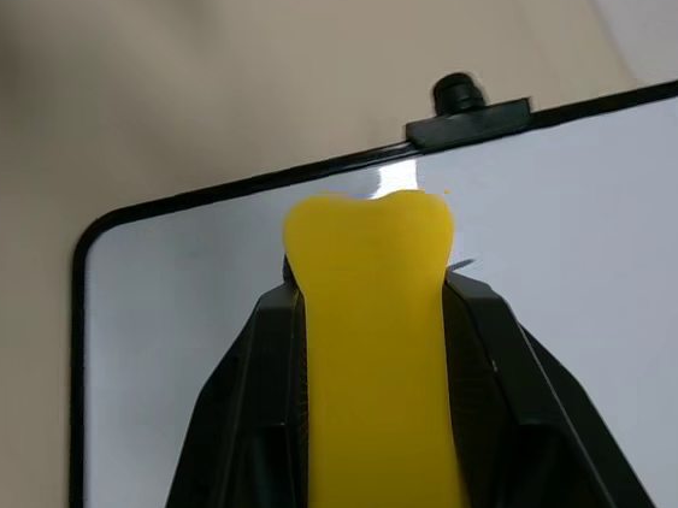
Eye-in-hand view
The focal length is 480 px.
From the viewpoint of this photo, the spot at pixel x=463, y=484 is 0.076 m away.
The scene depth at the spot at pixel x=272, y=362 is 0.069 m.
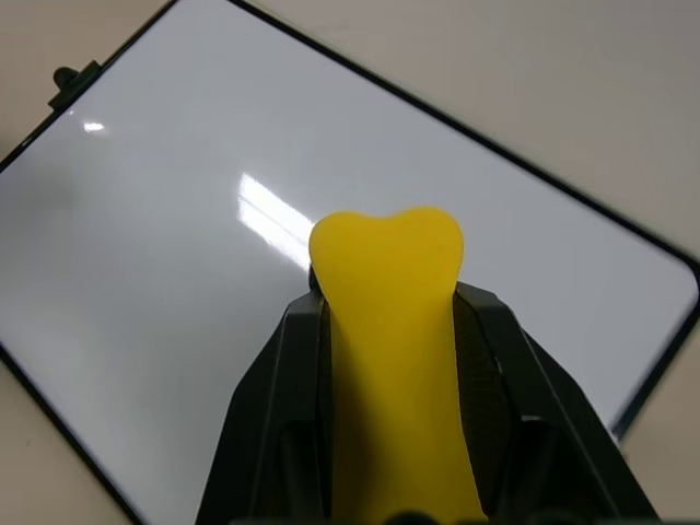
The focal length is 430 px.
From the viewpoint of this photo, the spot at pixel x=334, y=382 is 0.089 m away.
The scene depth at the spot at pixel x=457, y=245 is 0.099 m.
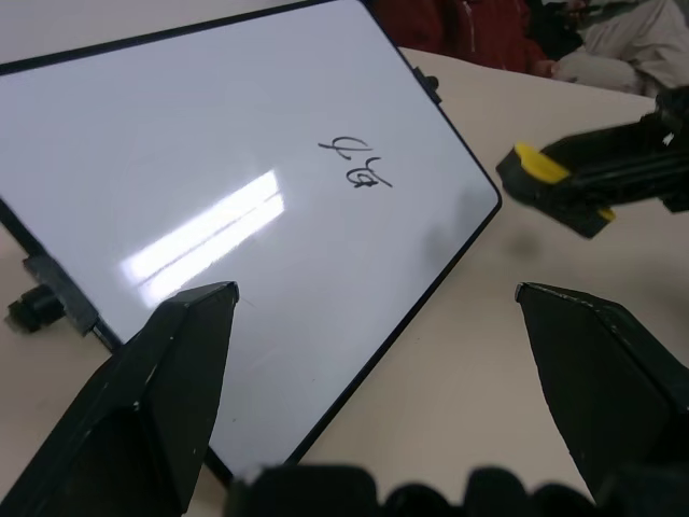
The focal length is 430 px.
From the viewpoint of this photo, the spot at pixel x=287, y=241 is 0.217 m away.
The scene depth at the spot at pixel x=231, y=161 is 0.214 m.
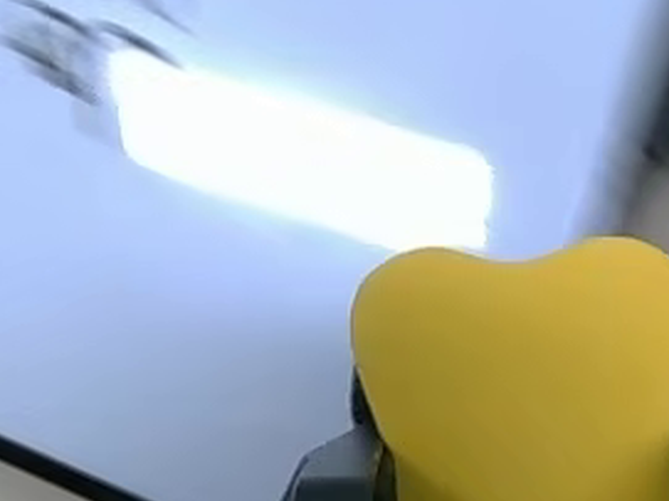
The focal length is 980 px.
From the viewpoint of this photo, the spot at pixel x=655, y=455 is 0.086 m away.
The scene depth at the spot at pixel x=443, y=329 is 0.092 m.
